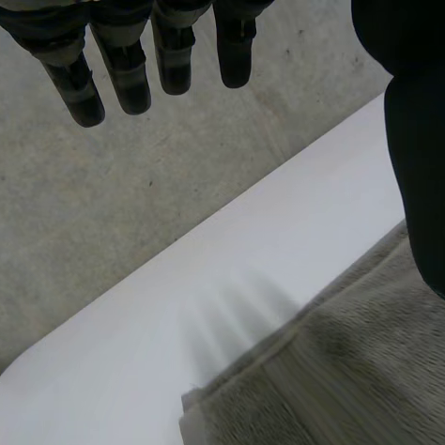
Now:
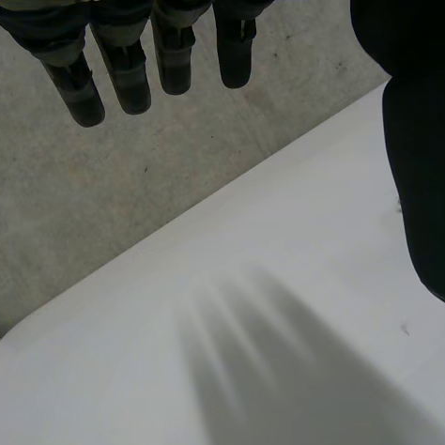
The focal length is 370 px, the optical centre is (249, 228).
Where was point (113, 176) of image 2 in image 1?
[114, 193]
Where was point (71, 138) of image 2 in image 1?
[67, 152]
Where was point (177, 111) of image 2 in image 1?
[183, 117]
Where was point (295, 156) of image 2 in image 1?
[315, 163]
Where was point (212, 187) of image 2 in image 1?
[223, 199]
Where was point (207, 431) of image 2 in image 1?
out of view
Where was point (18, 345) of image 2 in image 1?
[17, 389]
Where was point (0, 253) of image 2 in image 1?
out of view
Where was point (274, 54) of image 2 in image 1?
[286, 51]
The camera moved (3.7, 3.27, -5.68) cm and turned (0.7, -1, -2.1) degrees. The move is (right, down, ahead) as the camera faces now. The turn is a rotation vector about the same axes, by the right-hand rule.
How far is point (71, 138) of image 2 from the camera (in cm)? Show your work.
Match in image 1: (67, 152)
Lens distortion: small
With the camera's turn undone = (67, 152) rotated by (-0.7, 1, 2.1) degrees = (78, 151)
Shift in y = 151 − 138 = 13 px
Pixels from centre = 151 − 228 = -77 px
Depth = (focal length × move down − pixels from centre × move ahead) ÷ shift = (370 × 3.27 − (-77) × (-5.68)) ÷ 13 = (1209.9 − 437.36) ÷ 13 = 772.54 ÷ 13 = 59.4 cm
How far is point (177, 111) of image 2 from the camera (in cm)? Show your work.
Match in image 1: (183, 117)
Lens distortion: small
With the camera's turn undone = (183, 117) rotated by (-0.7, 1, 2.1) degrees = (194, 120)
Shift in x = 194 − 177 = 17 px
Pixels from centre = 194 − 249 = -55 px
Depth = (focal length × move right − pixels from centre × move ahead) ÷ shift = (370 × 3.7 − (-55) × (-5.68)) ÷ 17 = (1369 − 312.4) ÷ 17 = 1056.6 ÷ 17 = 62.2 cm
